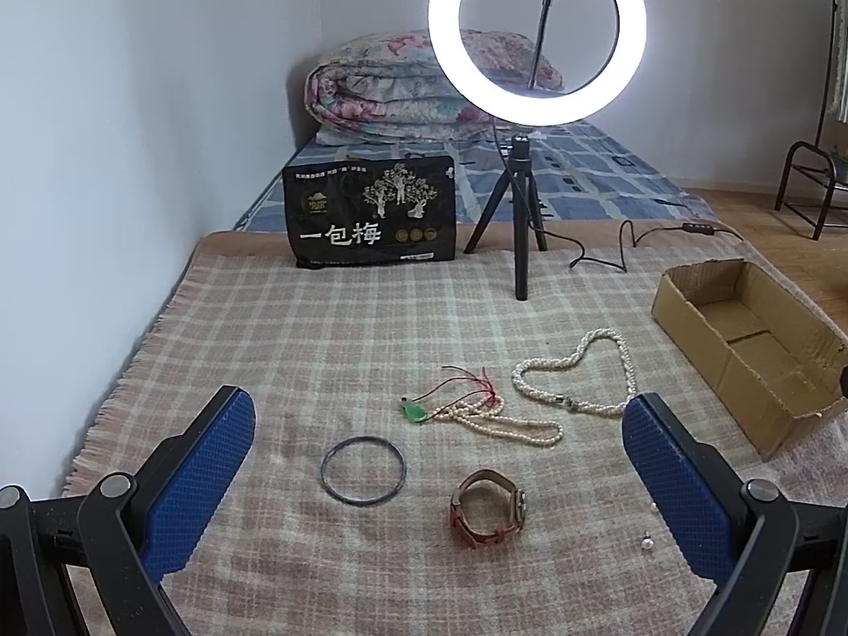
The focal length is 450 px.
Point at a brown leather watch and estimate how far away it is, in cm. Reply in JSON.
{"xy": [475, 538], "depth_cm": 27.9}
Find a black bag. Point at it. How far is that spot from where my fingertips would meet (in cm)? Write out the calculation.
Where the fingertips would meet: at (433, 381), depth ~ 13.1 cm
Black bag: at (346, 209), depth ~ 59.8 cm
Ahead = object depth - fingertip depth = 59.8 - 13.1 = 46.7 cm
Right of the fingertips ~ -11.9 cm
Down from the fingertips ~ -11.1 cm
Distance = sqrt(ahead**2 + right**2 + down**2) = sqrt(46.7**2 + (-11.9)**2 + (-11.1)**2) = 49.5 cm
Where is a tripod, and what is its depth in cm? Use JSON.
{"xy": [519, 168], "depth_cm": 55.5}
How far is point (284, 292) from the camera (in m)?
0.567
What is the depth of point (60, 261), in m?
0.330
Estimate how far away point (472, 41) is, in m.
1.154
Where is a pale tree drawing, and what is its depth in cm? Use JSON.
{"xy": [423, 194], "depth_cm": 60.2}
